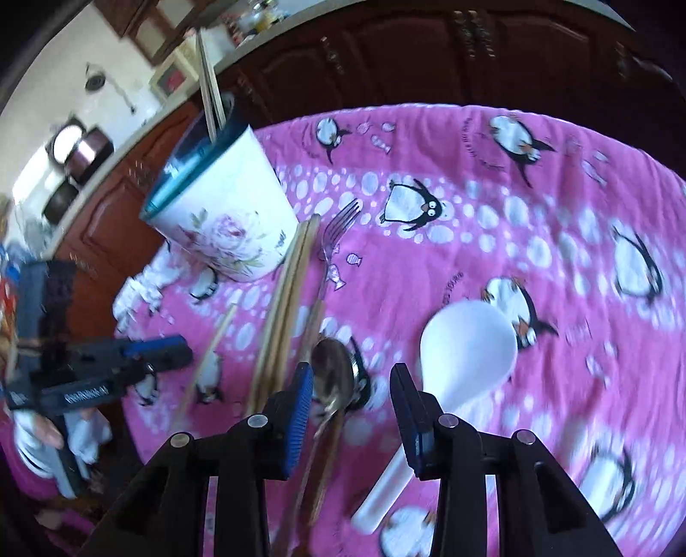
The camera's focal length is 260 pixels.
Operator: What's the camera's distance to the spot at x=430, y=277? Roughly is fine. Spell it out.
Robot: seven inches
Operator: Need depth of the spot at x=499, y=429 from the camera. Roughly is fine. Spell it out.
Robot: four inches
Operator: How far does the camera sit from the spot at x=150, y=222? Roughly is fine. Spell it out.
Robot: six inches
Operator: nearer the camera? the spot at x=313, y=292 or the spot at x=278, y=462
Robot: the spot at x=278, y=462
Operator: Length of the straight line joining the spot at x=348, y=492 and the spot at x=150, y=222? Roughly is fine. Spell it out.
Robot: nine inches
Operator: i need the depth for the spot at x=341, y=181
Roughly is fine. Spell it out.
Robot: ten inches
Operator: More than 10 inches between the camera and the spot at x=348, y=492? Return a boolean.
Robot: false
